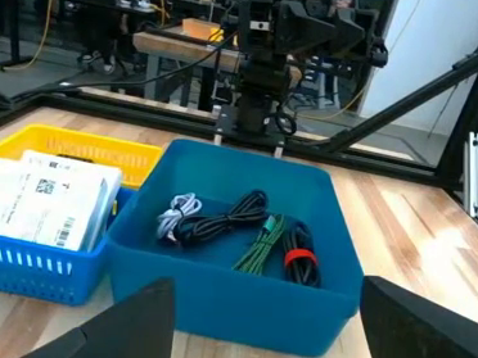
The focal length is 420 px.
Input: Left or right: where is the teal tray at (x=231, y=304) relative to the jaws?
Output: left
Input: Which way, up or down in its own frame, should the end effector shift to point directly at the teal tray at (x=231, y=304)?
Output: down
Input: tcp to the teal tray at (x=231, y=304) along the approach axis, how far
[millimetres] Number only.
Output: 155
